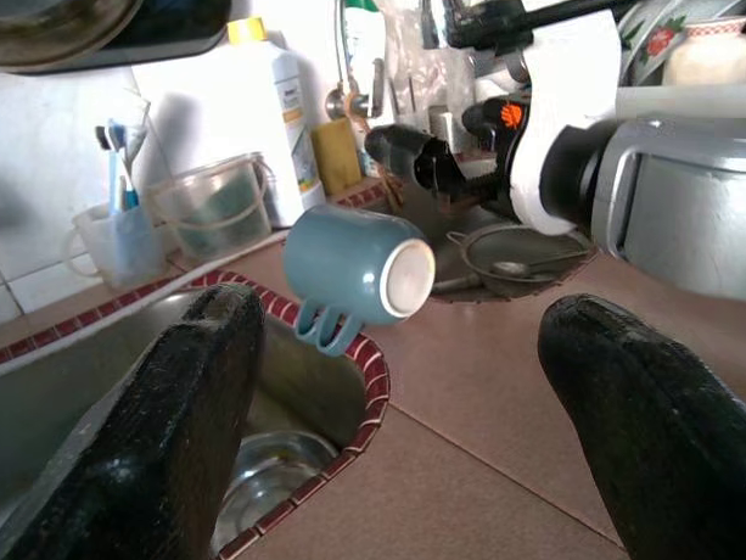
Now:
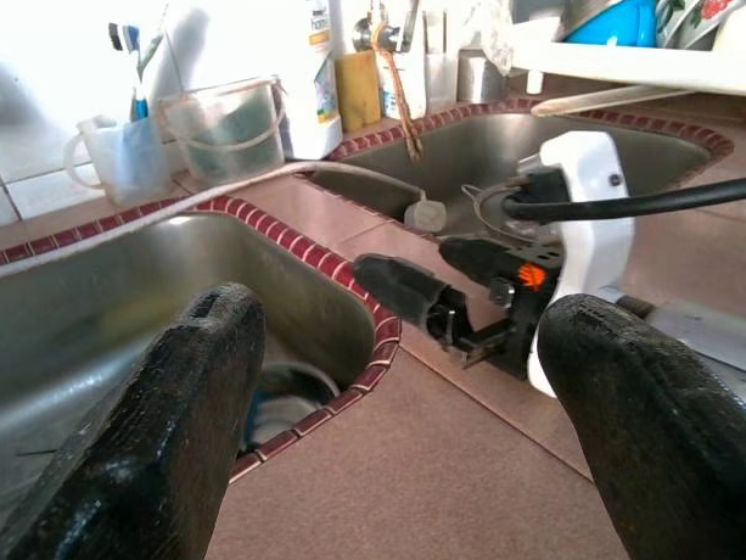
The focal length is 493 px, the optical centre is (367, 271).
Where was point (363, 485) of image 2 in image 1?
[359, 549]
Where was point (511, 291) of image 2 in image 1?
moved
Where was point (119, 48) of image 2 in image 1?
[107, 147]
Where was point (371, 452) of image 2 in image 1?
[366, 514]
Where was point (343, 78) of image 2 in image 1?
[322, 146]
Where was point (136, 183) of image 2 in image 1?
[132, 267]
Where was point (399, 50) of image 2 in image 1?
[371, 115]
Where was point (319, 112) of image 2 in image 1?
[300, 182]
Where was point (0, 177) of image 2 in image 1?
[2, 275]
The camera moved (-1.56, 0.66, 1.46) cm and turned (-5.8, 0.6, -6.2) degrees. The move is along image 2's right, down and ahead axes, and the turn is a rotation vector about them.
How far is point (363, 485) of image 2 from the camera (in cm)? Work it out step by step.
In image 1: (359, 549)
Lens distortion: small
Corrected for the turn = (359, 549) rotated by (5.8, -0.6, 6.2) degrees = (328, 484)
Shift in x = 328 - 363 = -35 px
Pixels from centre = 328 - 367 = -39 px
Depth = (focal length · move right - pixels from centre · move ahead) / shift = (493 · (-1.56) - (-39) · 1.46) / (-35) = (-769.08 - (-56.94)) / (-35) = -712.14 / (-35) = 20.3 cm
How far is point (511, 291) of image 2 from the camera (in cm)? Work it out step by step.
In image 1: it moved, so can't triangulate
Depth by eye ≈ 23.4 cm
